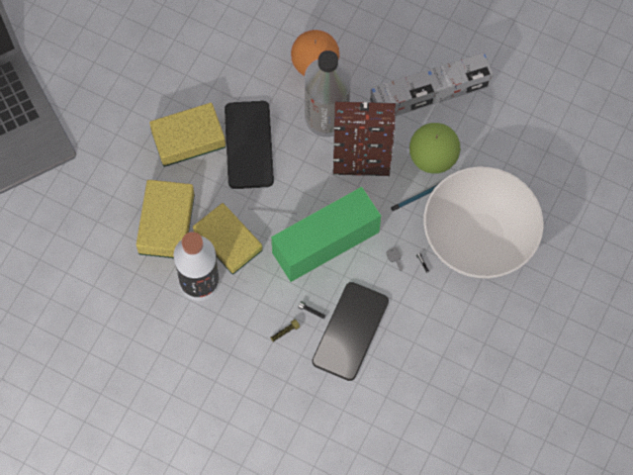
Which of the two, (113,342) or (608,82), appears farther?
(608,82)

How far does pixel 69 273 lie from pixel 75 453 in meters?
0.28

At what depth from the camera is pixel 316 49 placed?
8.373ft

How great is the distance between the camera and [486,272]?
2.47 m

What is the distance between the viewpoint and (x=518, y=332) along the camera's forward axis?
2458mm

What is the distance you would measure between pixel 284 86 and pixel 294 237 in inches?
11.56

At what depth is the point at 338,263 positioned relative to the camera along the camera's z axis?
2497 mm

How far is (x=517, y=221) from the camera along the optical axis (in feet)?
8.22

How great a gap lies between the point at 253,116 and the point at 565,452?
707 mm

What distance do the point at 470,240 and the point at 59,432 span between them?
67.9cm

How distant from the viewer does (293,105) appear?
259.5 centimetres

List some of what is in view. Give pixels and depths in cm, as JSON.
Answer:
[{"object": "phone", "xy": [248, 144], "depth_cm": 256.0}, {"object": "sponge", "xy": [187, 135], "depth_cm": 253.5}]

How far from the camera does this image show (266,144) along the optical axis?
100.80 inches

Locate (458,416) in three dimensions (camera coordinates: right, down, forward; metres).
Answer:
(0.208, 0.262, 2.411)

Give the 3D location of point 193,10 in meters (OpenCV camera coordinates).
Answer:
(-0.199, -0.367, 2.656)

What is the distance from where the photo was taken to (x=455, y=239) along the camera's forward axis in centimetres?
250.7
